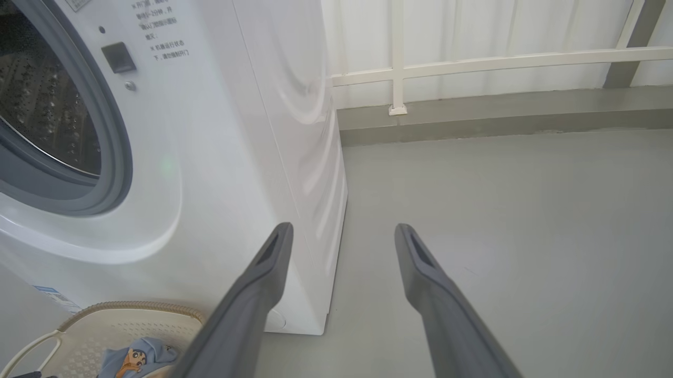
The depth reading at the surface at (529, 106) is 971 millimeters.
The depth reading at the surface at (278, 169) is 285 millimeters.
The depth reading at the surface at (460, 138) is 988 millimeters.
